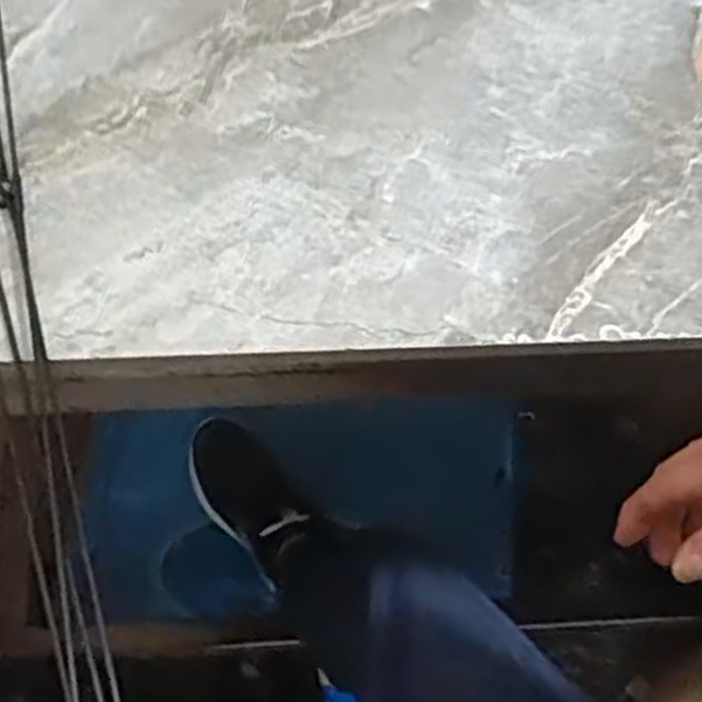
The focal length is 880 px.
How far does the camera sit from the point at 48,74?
491 mm

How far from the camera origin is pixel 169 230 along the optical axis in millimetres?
439

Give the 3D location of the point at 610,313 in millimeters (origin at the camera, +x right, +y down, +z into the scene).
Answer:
(124, -17, 427)

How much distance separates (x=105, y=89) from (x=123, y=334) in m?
0.159

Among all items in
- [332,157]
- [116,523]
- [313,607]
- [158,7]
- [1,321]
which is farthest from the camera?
[116,523]

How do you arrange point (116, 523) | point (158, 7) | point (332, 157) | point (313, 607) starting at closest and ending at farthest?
1. point (332, 157)
2. point (158, 7)
3. point (313, 607)
4. point (116, 523)

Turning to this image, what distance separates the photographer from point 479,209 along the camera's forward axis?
0.459m

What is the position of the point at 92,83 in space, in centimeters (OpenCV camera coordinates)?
(-14.0, -14.3, 49.0)

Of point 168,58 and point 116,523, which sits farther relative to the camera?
point 116,523

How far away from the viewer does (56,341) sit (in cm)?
40.0

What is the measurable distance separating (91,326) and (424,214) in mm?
175

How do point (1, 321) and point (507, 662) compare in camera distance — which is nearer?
point (1, 321)

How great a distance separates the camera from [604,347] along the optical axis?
424 mm

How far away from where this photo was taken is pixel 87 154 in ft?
1.514

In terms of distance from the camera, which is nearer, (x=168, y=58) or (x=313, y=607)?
(x=168, y=58)

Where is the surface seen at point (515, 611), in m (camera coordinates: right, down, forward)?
(0.214, 0.341, 1.126)

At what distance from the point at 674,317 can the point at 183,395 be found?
0.797 ft

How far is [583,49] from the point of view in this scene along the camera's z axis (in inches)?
20.63

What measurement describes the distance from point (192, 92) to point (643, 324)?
0.878 feet

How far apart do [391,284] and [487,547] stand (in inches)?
30.27

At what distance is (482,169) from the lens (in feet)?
1.558

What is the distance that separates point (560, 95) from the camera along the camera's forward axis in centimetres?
50.8

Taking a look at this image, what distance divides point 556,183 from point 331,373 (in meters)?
0.158
